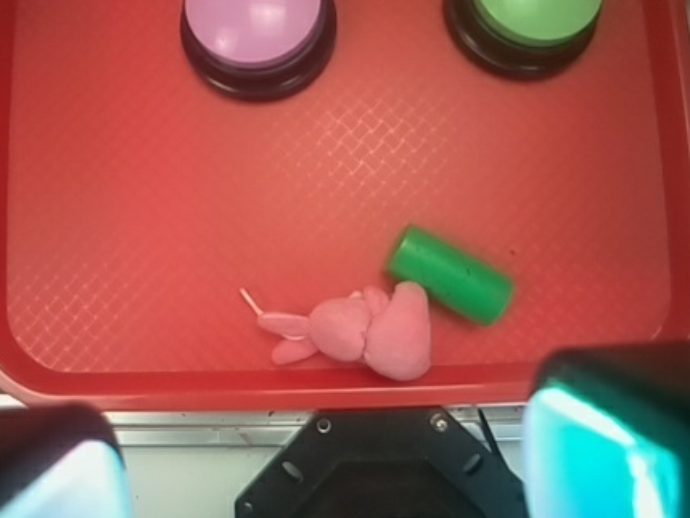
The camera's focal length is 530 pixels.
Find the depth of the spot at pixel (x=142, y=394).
roughly 27.9 cm
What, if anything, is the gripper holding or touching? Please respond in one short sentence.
The gripper does not appear to be holding or touching anything.
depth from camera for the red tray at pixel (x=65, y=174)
roughly 29.1 cm
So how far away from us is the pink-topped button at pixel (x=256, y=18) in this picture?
roughly 26.4 cm
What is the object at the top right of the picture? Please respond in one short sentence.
It is a round push button with a green top and a black base.
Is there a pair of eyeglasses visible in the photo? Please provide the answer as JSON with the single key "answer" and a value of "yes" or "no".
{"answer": "no"}
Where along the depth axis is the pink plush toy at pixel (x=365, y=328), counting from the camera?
roughly 26.7 cm
